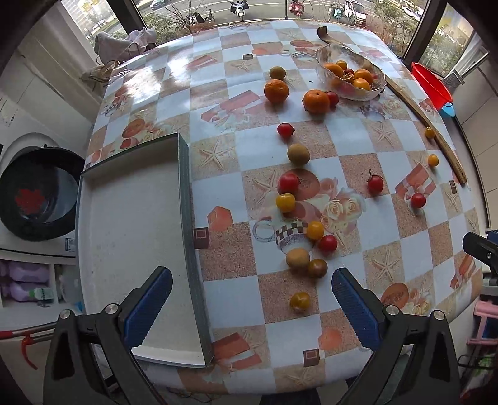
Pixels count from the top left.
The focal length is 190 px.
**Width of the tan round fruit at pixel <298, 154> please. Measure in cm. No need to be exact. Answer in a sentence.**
The real width of the tan round fruit at pixel <298, 154> is roughly 3 centimeters.

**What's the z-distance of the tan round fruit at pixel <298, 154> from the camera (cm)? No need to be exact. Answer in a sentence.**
The camera sees the tan round fruit at pixel <298, 154> at a depth of 22 centimeters.

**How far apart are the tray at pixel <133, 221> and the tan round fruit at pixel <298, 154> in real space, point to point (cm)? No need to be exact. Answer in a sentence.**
The real-world distance between the tray at pixel <133, 221> and the tan round fruit at pixel <298, 154> is approximately 24 centimeters.

